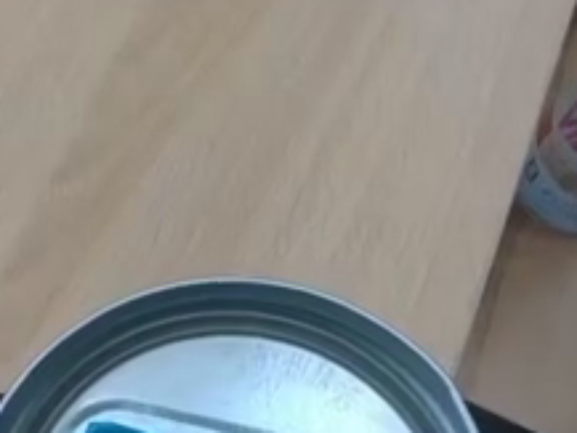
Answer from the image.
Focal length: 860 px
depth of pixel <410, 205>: 24.6 cm
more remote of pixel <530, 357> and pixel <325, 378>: pixel <530, 357>
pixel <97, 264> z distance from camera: 22.8 cm
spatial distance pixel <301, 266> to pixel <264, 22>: 7.8 cm
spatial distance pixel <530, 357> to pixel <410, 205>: 17.0 cm
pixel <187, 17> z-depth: 26.3 cm
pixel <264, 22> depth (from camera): 26.5 cm
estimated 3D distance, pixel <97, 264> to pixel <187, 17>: 8.3 cm
